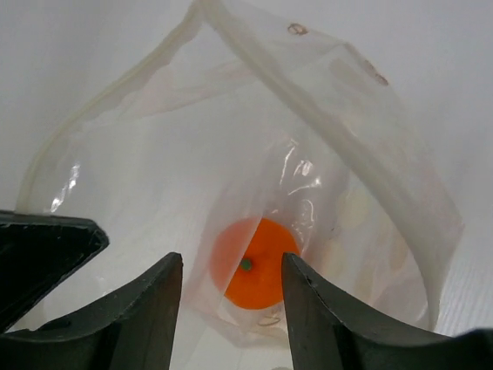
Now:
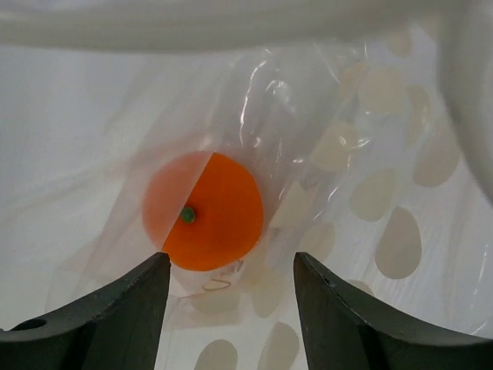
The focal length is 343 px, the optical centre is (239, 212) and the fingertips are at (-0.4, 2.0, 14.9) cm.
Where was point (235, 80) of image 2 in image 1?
[273, 162]
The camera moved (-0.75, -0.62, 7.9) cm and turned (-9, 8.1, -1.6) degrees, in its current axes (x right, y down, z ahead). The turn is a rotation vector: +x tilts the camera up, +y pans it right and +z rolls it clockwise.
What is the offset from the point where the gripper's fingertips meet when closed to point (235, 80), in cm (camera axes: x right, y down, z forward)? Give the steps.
Same point in image 1: (273, 162)
Lens distortion: small
With the camera's turn undone = (273, 162) rotated by (9, -8.1, 1.6) degrees = (227, 106)
Disparity in y = 106 − 80 = 26 px
Pixels from centre = 106 − 212 = -106 px
Depth = (focal length × move down − pixels from centre × move ahead) / disparity = (343 × (-0.62) − (-106) × 7.9) / 26 = (-212.66 − (-837.4)) / 26 = 624.74 / 26 = 24.0 cm
Right of the camera = (x − centre x) × depth / focal length = (235 − 239) × 24.0 / 343 = -0.3 cm
Down from the camera = (y − centre y) × depth / focal length = (80 − 212) × 24.0 / 343 = -9.2 cm
Offset = (right, down, depth) − fingertips = (-0.3, -9.2, 24.0) − (-0.4, 2.0, 14.9) = (0.1, -11.2, 9.1) cm
Between the fingers? no
